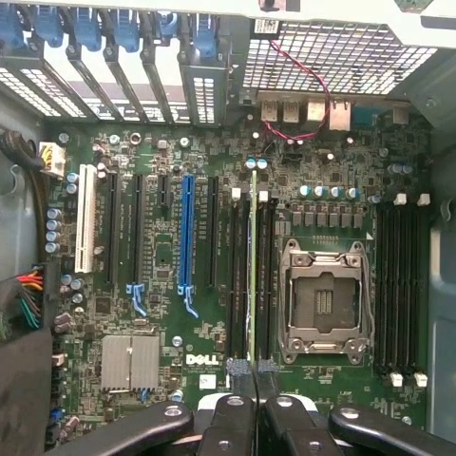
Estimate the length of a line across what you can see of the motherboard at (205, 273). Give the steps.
Actual span ≈ 26.6 cm
Edge pixels: (62, 278), (383, 269)
Apparent span = √((383 - 62)² + (278 - 269)²) = 321 px
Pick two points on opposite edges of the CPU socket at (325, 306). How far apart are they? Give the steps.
Actual span ≈ 8.3 cm
Edge pixels: (324, 353), (327, 253)
Apparent span = √((327 - 324)² + (353 - 253)²) = 100 px
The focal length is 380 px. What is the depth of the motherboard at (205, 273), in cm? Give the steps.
Distance = focal length × actual span / apparent span = 380 × 26.6 / 321 = 31.5 cm
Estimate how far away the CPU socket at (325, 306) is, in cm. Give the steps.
Distance = focal length × actual span / apparent span = 380 × 8.3 / 100 = 31.5 cm
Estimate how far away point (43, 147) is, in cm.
28.4
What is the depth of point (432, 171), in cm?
32.2
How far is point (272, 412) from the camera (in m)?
0.094
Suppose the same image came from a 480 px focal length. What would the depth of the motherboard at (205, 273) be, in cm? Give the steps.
Distance = focal length × actual span / apparent span = 480 × 26.6 / 321 = 39.8 cm
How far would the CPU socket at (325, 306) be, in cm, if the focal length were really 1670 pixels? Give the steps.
Distance = focal length × actual span / apparent span = 1670 × 8.3 / 100 = 138.6 cm
